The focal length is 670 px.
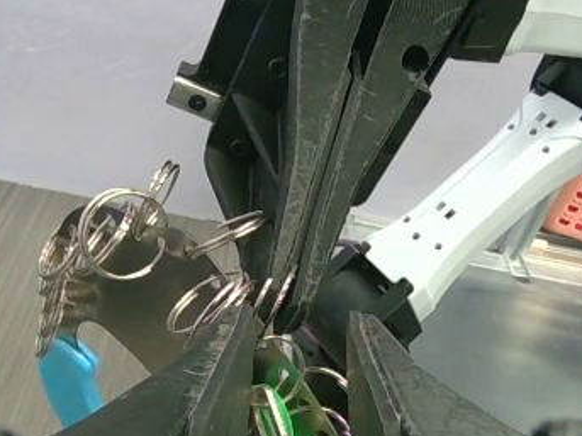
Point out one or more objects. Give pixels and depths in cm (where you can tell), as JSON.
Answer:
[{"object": "light-blue crescent", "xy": [70, 375]}, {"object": "keys", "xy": [268, 421], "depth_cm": 15.9}]

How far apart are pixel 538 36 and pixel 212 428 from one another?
351mm

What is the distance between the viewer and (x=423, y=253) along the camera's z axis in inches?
18.91

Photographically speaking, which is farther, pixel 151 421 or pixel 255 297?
pixel 255 297

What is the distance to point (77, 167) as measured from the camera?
78.3cm

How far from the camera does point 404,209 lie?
84.6cm

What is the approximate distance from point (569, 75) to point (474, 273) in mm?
349

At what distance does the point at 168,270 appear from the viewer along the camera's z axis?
0.172 metres

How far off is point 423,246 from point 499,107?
35.5 cm

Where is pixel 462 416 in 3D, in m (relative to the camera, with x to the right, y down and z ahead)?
(0.022, 0.026, 0.084)

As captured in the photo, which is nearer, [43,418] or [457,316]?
[43,418]

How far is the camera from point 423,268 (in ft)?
1.557

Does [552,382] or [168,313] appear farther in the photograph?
[552,382]

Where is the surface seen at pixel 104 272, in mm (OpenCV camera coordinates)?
(-47, 14, 169)

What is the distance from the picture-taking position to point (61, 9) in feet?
2.263

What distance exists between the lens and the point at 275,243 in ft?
0.546

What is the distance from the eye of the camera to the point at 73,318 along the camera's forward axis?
0.568 ft

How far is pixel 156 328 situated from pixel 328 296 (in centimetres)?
31.8
